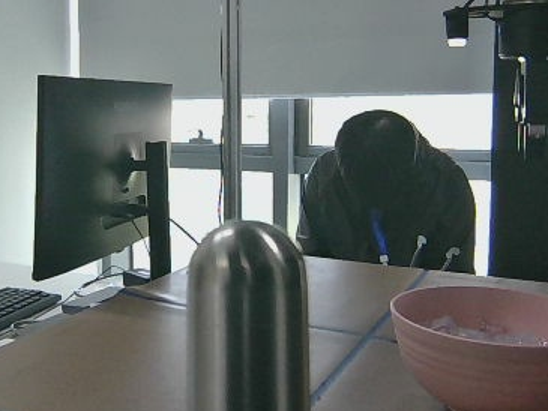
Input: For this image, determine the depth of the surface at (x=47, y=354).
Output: About 842 mm from the camera.
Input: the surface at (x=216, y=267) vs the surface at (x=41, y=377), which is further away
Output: The surface at (x=41, y=377) is more distant.
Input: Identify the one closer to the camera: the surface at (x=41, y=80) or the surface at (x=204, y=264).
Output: The surface at (x=204, y=264), by the look of it.
